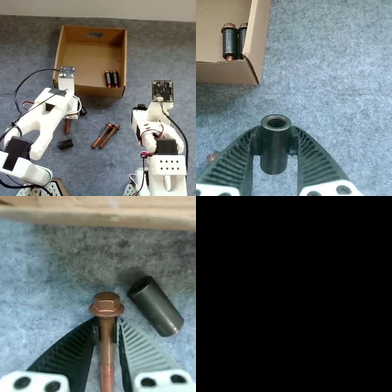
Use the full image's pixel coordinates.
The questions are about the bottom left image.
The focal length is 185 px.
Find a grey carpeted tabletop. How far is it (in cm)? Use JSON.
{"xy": [28, 298], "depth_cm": 10.9}
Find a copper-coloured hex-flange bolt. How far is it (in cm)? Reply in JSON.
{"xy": [106, 307], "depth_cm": 10.0}
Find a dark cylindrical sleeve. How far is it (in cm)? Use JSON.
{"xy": [156, 306], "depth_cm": 10.0}
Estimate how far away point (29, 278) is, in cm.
10.5
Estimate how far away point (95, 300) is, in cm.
10.2
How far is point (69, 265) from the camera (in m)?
0.101
